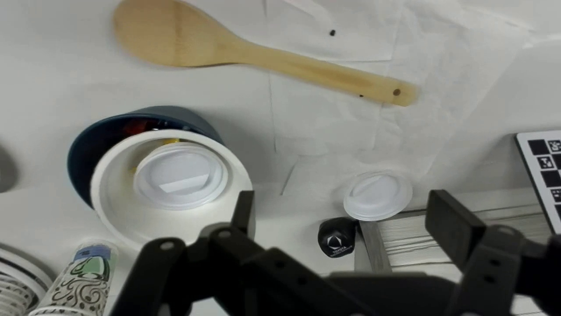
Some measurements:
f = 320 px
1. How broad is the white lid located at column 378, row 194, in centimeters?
about 9.7 cm
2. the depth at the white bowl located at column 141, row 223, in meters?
about 0.352 m
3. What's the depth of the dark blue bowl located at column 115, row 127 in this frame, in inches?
about 12.5 in
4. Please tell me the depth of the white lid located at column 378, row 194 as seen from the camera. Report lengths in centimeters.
about 45.5 cm
